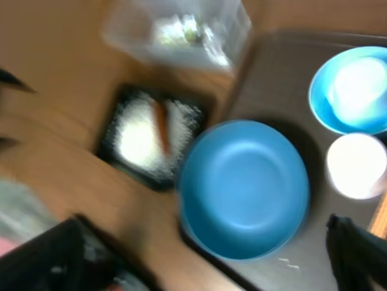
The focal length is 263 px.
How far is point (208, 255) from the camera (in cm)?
42.3
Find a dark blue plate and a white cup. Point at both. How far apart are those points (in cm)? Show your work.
Dark blue plate: pixel (244, 190), depth ≈ 41.5 cm
White cup: pixel (357, 165), depth ≈ 27.1 cm
Offset across the image ≈ 10.7 cm
Depth offset = 41.5 − 27.1 = 14.4 cm
Total distance = √(offset across the image² + depth offset²) = √(10.7² + 14.4²) = 17.9 cm
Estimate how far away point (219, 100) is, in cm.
48.1
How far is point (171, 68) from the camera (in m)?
0.563
